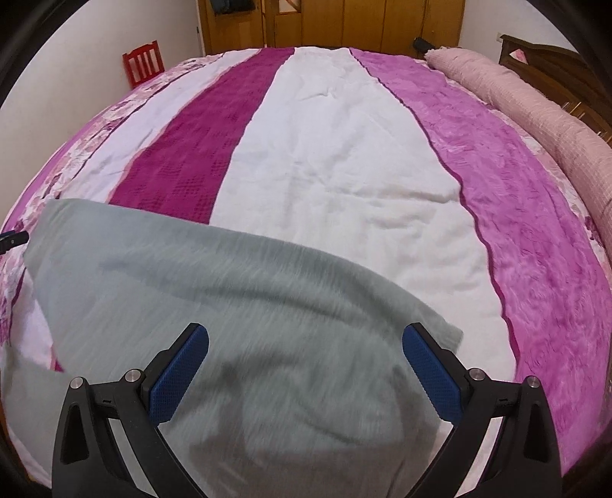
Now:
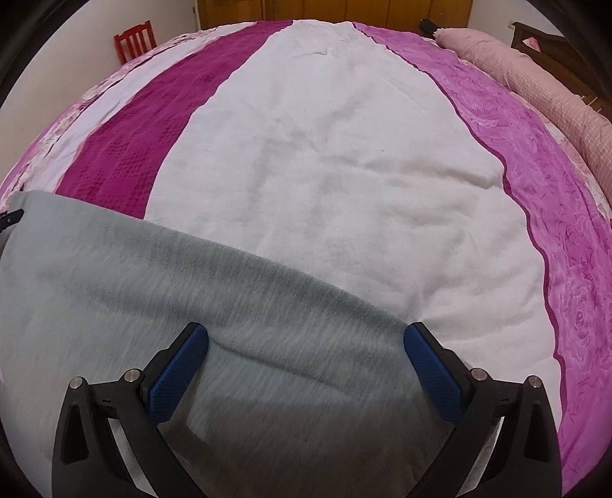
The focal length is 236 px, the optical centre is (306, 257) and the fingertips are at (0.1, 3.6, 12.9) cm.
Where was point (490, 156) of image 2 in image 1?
[450, 178]
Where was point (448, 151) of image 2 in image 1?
[413, 179]
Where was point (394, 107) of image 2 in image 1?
[377, 146]
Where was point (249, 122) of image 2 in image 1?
[278, 162]
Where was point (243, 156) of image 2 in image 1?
[277, 187]
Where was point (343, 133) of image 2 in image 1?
[341, 171]
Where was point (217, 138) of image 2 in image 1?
[256, 173]
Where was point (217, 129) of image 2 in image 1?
[255, 166]
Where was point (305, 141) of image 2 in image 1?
[316, 178]
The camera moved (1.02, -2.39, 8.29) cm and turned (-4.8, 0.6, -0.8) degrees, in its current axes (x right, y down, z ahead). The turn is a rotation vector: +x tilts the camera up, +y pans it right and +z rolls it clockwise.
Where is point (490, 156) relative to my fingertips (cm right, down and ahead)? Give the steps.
Same point in image 1: (450, 178)
Lens distortion: too large to triangulate
Depth ≈ 15.6 cm
Right of the camera ≈ 17.4 cm
Down from the camera ≈ -9.5 cm
Offset = (right, down, depth) − fingertips = (17.4, -9.5, 15.6) − (0.1, 3.6, 12.9) = (17.3, -13.1, 2.7) cm
Between the fingers? no
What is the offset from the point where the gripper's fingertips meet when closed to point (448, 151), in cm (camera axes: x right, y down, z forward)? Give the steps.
Same point in image 1: (413, 179)
Lens distortion: too large to triangulate
Depth ≈ 15.1 cm
Right of the camera ≈ 11.5 cm
Down from the camera ≈ -8.5 cm
Offset = (right, down, depth) − fingertips = (11.5, -8.5, 15.1) − (0.1, 3.6, 12.9) = (11.4, -12.1, 2.2) cm
Between the fingers? no
